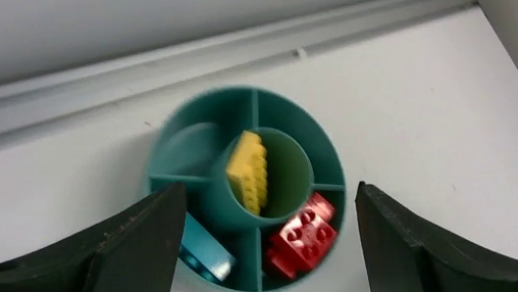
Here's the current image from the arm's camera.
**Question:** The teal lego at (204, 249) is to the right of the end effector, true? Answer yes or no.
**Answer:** no

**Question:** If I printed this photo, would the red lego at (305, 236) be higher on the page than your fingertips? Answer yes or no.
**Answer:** no

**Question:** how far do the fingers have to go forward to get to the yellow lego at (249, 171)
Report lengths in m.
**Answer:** approximately 0.065 m

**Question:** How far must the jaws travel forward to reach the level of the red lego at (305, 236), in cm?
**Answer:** approximately 4.2 cm

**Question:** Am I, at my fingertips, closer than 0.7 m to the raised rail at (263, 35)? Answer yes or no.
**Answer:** yes

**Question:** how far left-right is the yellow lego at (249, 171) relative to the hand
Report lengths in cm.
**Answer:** left by 1.6 cm

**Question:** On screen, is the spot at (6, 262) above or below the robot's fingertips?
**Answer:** below

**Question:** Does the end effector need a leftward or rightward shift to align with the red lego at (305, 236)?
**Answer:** right

